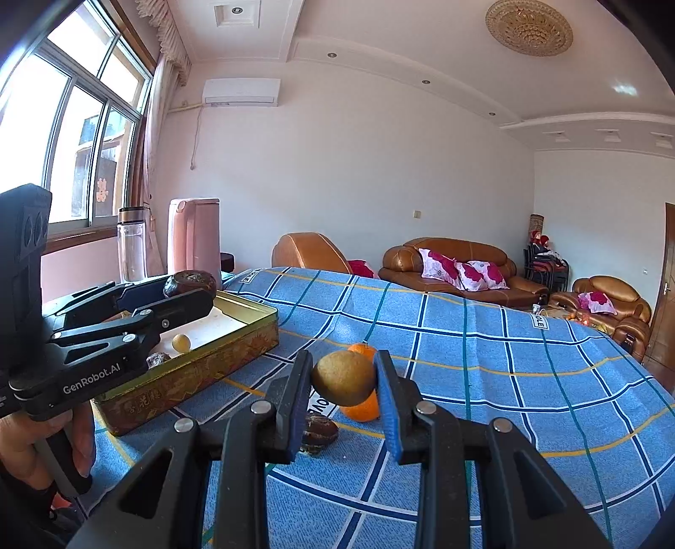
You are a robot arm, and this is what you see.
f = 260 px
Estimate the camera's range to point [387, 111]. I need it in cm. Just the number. 243.5
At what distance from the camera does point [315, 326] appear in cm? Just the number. 43.8
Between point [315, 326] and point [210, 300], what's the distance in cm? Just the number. 29.4
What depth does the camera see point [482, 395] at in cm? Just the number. 25.8
